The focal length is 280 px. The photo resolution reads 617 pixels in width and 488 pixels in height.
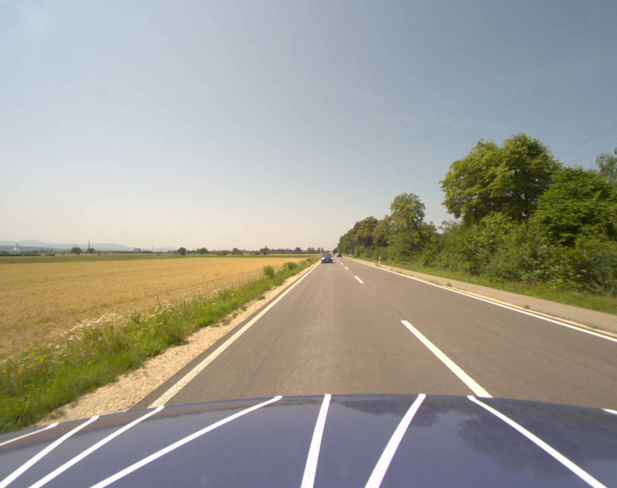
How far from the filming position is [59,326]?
691 centimetres

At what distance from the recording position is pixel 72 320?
350 inches

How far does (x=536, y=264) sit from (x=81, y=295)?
20.8m

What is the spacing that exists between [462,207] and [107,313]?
2163 cm

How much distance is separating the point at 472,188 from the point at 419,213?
103 ft

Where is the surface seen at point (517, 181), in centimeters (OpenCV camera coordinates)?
(1451, -431, 1838)

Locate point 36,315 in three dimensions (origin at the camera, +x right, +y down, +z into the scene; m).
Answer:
(-8.02, 2.16, 8.85)

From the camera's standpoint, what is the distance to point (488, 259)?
16188mm

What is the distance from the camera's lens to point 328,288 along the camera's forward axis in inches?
498

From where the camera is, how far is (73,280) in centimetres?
1967

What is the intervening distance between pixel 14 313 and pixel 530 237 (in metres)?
20.9

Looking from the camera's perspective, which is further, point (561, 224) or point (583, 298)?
point (561, 224)

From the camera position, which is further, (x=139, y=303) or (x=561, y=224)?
(x=561, y=224)

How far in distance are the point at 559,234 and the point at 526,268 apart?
14.1 feet

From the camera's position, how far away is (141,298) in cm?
1187

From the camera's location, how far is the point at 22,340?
6.29m

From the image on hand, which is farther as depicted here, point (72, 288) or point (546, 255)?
point (72, 288)

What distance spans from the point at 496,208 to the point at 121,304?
2254 cm

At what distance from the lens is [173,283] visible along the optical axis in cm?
1753

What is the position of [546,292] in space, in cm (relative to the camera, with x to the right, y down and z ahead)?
(1002, 202, 1086)

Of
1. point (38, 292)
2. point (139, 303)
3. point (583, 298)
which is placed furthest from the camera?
point (38, 292)

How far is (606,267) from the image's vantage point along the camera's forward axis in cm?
909

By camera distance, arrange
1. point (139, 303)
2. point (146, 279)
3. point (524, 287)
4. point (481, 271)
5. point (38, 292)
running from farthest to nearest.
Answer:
point (146, 279)
point (481, 271)
point (38, 292)
point (524, 287)
point (139, 303)
